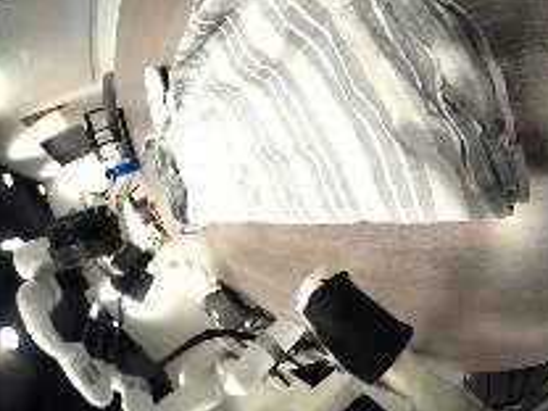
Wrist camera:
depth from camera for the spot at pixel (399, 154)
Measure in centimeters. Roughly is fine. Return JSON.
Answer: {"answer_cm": 10}
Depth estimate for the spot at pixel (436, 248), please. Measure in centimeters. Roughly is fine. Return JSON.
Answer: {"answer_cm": 13}
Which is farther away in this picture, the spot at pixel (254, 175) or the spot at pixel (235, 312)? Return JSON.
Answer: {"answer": "spot at pixel (235, 312)"}
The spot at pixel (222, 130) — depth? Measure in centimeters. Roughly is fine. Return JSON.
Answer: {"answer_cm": 25}
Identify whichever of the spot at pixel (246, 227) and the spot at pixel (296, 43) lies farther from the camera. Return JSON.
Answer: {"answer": "spot at pixel (246, 227)"}
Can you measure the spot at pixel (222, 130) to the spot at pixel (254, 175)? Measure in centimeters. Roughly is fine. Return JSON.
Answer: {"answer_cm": 7}
